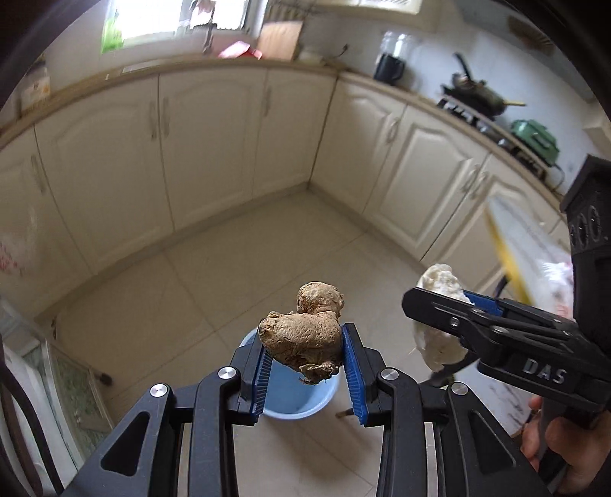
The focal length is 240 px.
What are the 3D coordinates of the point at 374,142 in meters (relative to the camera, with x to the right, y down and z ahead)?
(0.322, -0.603, 1.016)

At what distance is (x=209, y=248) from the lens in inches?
42.14

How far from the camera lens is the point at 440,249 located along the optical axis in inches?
41.26

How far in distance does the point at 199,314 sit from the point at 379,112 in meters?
1.172

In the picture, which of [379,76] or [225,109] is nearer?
[225,109]

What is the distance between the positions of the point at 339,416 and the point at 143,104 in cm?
120.0

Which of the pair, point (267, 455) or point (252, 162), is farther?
point (252, 162)

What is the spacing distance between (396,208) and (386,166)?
21.8 centimetres

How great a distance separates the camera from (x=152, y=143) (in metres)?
0.589

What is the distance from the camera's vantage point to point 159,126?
56.3cm

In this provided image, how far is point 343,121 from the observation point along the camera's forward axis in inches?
41.91

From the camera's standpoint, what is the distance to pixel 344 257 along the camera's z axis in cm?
120.6

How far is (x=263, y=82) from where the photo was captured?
2.319 ft

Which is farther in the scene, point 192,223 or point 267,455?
point 192,223

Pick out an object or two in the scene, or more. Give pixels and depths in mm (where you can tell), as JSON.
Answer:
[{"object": "tiled floor", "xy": [183, 283], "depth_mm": 932}, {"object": "light blue bucket", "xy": [290, 398]}, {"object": "bread", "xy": [441, 349]}, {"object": "green cooker", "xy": [534, 138]}]

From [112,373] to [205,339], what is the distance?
42.7cm

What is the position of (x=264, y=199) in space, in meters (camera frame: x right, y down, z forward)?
(-0.233, -0.376, 1.272)

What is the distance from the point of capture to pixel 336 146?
117.6 cm
